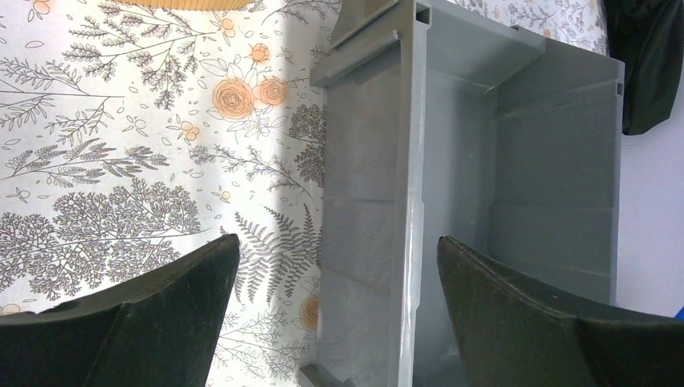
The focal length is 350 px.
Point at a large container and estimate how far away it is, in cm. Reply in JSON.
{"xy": [476, 106], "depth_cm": 49.8}
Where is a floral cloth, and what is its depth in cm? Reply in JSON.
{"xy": [162, 109], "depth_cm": 30.5}
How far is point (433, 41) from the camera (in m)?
0.390
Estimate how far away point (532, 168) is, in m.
0.434
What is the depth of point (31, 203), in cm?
26.3
